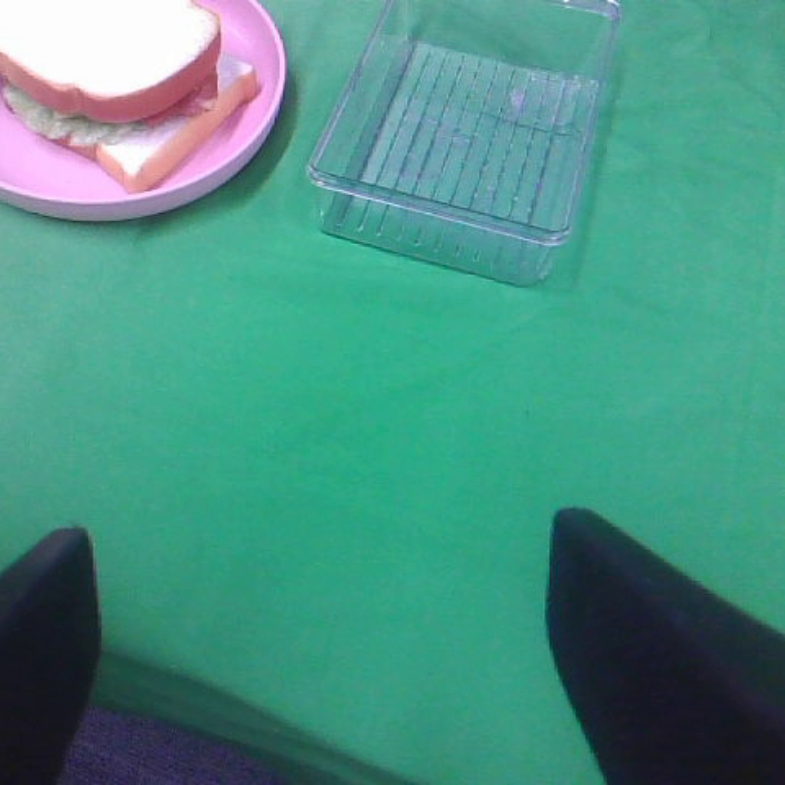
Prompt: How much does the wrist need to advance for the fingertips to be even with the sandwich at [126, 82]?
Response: 35.8 cm

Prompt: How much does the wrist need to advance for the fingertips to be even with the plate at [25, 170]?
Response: 36.7 cm

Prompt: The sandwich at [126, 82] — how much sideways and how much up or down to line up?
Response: left by 9.0 cm; up by 5.6 cm

